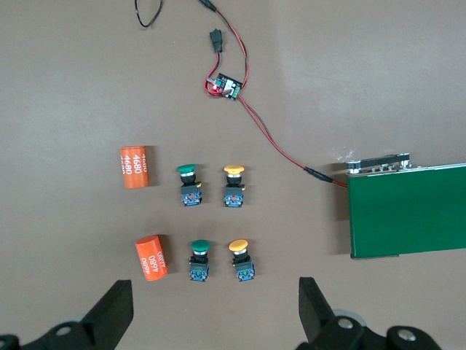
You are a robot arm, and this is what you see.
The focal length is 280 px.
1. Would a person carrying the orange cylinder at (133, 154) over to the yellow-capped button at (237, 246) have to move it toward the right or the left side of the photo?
right
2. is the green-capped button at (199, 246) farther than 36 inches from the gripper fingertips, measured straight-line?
nope
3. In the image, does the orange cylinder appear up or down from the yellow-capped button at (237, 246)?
up
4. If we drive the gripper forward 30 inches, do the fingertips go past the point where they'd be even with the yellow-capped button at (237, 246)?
yep
